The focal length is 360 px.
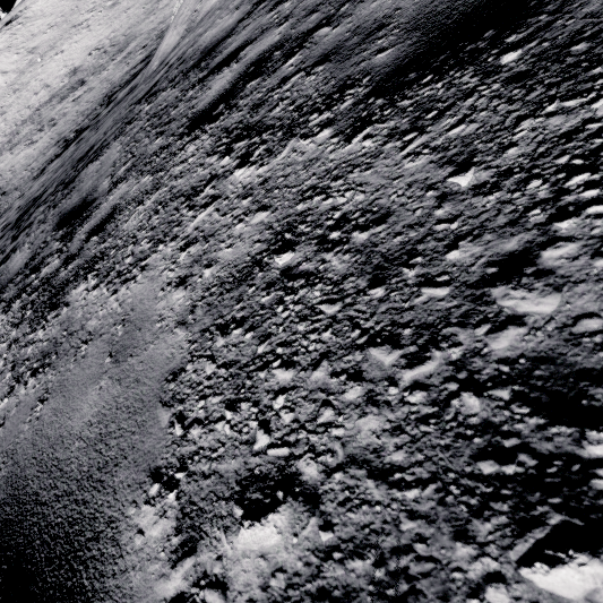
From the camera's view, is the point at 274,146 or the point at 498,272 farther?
the point at 274,146

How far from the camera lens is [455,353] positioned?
74 centimetres

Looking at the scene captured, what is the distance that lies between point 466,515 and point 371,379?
1.08 feet

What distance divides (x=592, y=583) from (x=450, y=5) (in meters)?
2.02

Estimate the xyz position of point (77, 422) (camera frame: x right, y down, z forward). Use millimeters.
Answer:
(-974, 533, 1589)

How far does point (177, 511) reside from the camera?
96 cm

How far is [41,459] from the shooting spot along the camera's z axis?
1.60 metres

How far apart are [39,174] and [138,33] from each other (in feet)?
61.8

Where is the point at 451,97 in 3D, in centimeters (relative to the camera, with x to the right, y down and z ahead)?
(50, -67, 122)

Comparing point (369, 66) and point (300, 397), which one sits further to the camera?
point (369, 66)

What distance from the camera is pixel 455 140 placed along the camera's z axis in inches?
43.3

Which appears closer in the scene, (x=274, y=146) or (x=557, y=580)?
(x=557, y=580)

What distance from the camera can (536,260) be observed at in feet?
2.45

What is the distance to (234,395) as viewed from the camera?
3.53 ft

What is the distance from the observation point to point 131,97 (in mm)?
7955

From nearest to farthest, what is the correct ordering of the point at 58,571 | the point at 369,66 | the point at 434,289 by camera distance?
the point at 434,289
the point at 58,571
the point at 369,66

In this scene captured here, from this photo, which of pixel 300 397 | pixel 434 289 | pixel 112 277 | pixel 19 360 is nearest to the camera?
pixel 434 289

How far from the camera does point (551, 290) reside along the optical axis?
70cm

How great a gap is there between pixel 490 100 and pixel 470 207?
42 cm

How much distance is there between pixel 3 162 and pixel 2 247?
138ft

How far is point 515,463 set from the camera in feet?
1.87

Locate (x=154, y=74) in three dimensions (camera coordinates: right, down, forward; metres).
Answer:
(-2.86, -4.43, 7.52)

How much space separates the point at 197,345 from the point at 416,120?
111 centimetres
